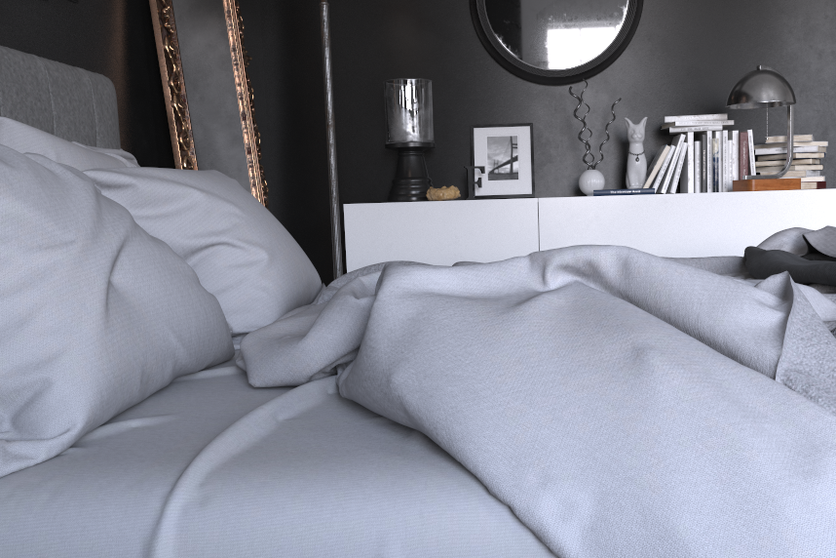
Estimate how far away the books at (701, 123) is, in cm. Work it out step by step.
Edge pixels: (661, 125), (733, 121)
True size ≈ 36.8 cm
Apparent size = √((733 - 661)² + (125 - 121)²) = 72 px
Focal length ≈ 860 px
Distance = focal length · true size / apparent size = 860 · 36.8 / 72 = 439.6 cm
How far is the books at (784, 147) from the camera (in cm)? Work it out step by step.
Edge pixels: (756, 149), (828, 145)
True size ≈ 36.9 cm
Apparent size = √((828 - 756)² + (149 - 145)²) = 72 px
Distance = focal length · true size / apparent size = 860 · 36.9 / 72 = 440.8 cm
